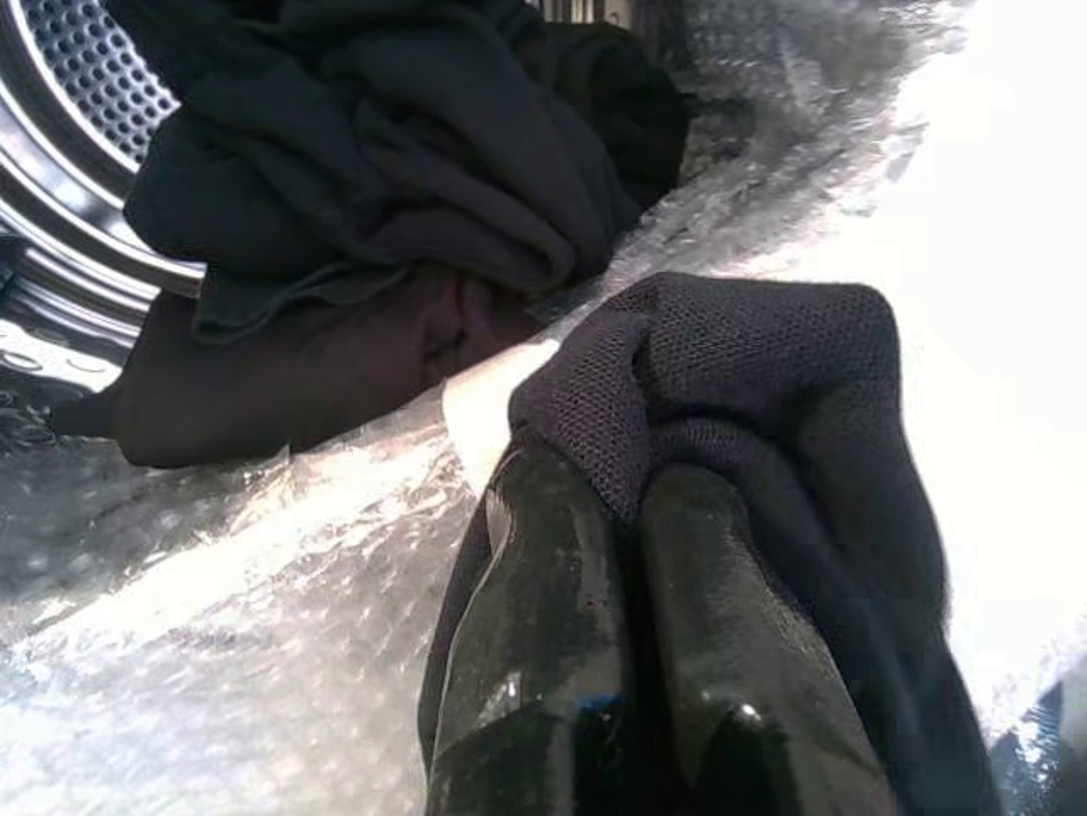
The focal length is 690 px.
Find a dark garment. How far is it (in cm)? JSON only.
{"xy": [349, 143], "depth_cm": 21.7}
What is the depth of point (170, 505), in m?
0.191
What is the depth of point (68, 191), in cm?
51.8
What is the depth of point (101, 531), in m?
0.194
